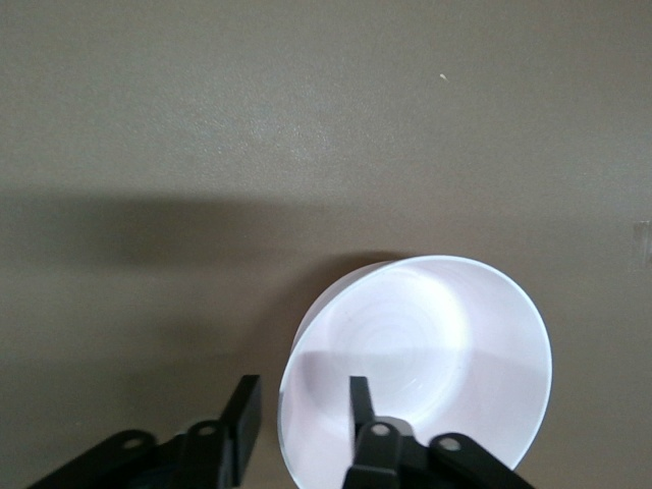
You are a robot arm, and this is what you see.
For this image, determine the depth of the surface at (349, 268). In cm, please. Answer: Roughly 19.2 centimetres.
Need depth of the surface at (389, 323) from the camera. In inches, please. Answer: Roughly 7.7 inches.
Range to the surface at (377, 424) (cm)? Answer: Roughly 11.9 centimetres.
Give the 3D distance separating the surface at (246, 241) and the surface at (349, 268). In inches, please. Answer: Roughly 2.0 inches.
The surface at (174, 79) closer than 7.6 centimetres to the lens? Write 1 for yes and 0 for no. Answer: 0
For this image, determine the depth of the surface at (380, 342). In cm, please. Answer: Roughly 19.7 centimetres.
